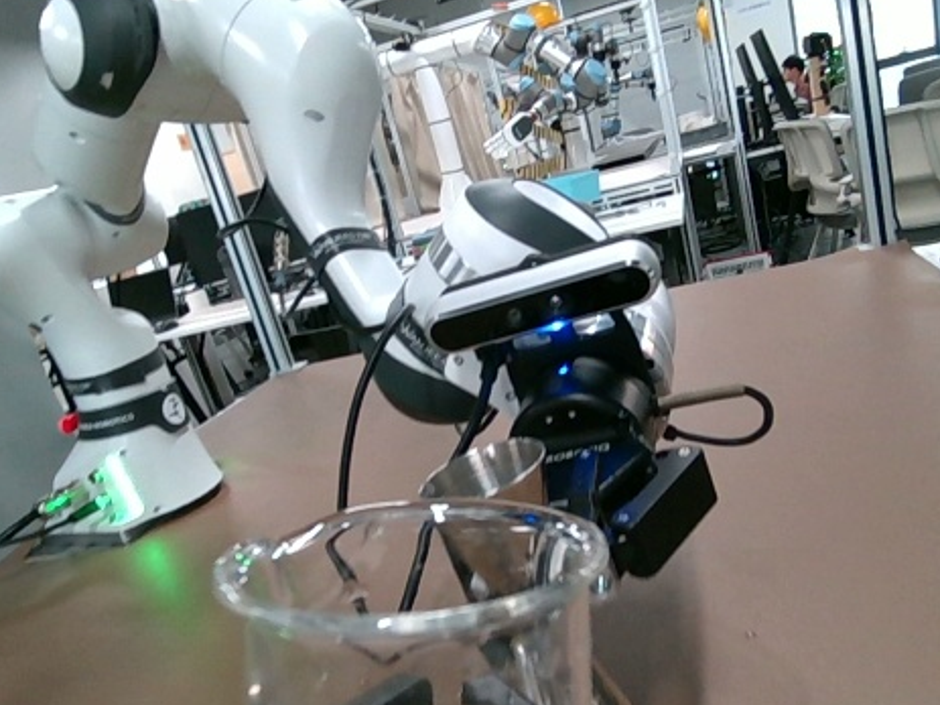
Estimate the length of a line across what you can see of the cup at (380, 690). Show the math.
Physical size ≈ 4.4 cm
Edges: (248, 690), (589, 690)
Size in the image = 589 − 248 = 341 px
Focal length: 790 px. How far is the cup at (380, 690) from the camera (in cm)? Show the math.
Distance from the camera = focal length × physical size / size in the image = 790 × 4.4 / 341 = 10.2 cm
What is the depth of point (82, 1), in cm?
57.1
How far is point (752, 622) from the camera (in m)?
0.50
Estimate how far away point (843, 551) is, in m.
0.54
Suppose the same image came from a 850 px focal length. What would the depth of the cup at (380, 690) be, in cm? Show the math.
Distance from the camera = focal length × physical size / size in the image = 850 × 4.4 / 341 = 11.0 cm
